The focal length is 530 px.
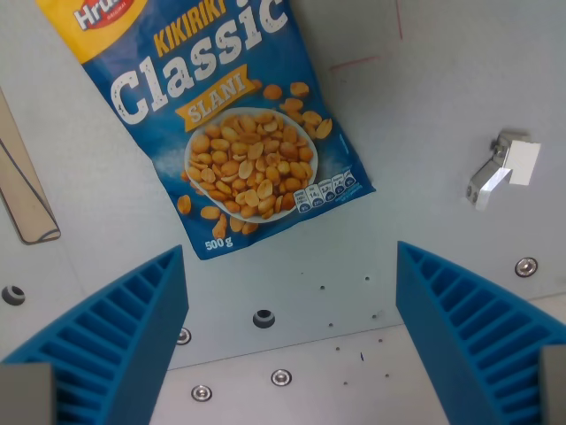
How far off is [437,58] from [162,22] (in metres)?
0.180

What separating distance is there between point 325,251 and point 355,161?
0.082 meters

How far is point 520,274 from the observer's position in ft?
1.410

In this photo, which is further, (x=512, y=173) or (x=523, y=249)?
(x=523, y=249)

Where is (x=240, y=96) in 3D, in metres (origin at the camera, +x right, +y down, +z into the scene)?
(-0.028, -0.075, 0.330)

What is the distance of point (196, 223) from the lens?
0.386 metres

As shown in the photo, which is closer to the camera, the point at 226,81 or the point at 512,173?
the point at 226,81

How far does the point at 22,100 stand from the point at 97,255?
0.409 feet

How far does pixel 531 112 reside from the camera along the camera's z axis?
1.235ft

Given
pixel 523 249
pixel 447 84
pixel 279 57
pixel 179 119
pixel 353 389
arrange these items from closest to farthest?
pixel 279 57 → pixel 179 119 → pixel 447 84 → pixel 523 249 → pixel 353 389

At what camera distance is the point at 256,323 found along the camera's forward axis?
0.442 metres

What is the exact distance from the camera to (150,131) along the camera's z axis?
348 millimetres

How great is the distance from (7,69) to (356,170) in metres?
0.243

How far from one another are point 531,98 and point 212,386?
340mm

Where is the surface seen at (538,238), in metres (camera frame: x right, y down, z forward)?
(0.195, 0.016, 0.418)

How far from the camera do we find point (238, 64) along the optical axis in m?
0.322

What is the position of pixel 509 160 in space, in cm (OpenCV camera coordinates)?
(15.3, -3.9, 36.9)

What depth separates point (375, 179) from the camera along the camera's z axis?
1.295 ft

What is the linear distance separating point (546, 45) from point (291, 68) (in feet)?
0.575

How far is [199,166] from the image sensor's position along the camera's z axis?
1.175ft

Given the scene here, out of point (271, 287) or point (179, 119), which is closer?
point (179, 119)

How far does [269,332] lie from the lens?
17.55 inches

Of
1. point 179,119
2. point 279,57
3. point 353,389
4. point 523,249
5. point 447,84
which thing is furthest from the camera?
point 353,389
